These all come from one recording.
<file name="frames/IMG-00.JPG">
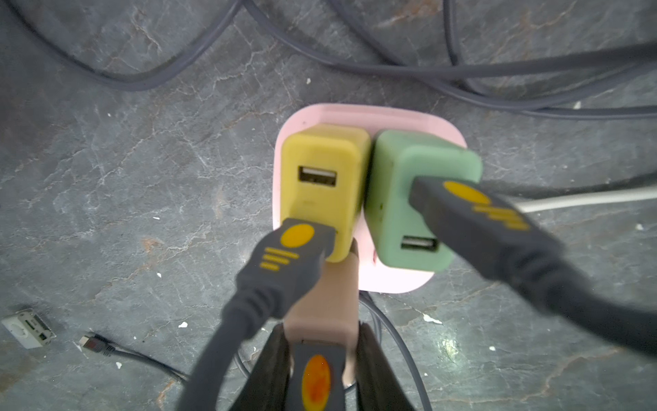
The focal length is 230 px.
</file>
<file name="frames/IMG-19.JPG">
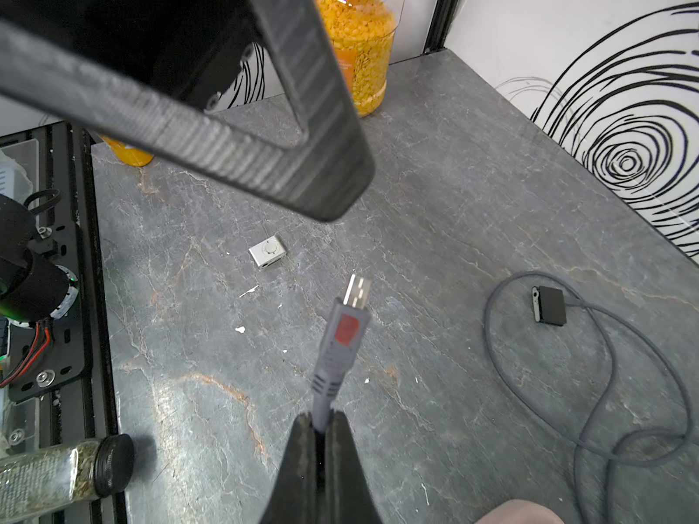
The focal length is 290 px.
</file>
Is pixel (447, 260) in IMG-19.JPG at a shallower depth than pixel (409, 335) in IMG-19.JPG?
No.
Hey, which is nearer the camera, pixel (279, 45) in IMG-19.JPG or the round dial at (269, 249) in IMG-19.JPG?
Pixel (279, 45) in IMG-19.JPG.
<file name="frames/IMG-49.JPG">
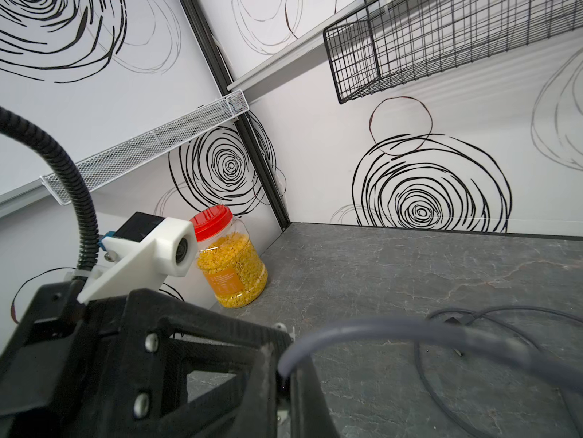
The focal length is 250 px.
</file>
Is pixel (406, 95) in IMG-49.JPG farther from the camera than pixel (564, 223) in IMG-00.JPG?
Yes.
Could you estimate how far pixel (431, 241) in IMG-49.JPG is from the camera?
0.509 m.
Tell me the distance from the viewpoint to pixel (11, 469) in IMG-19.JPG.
0.204 m.
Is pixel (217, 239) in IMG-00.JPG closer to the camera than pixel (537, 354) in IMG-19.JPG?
Yes.
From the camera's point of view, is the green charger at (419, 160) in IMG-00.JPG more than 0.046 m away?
Yes.
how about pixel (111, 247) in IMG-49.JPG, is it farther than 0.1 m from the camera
Yes.
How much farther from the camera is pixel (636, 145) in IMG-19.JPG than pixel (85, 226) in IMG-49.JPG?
0.331 m.
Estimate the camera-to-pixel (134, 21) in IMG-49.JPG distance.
0.537 m.
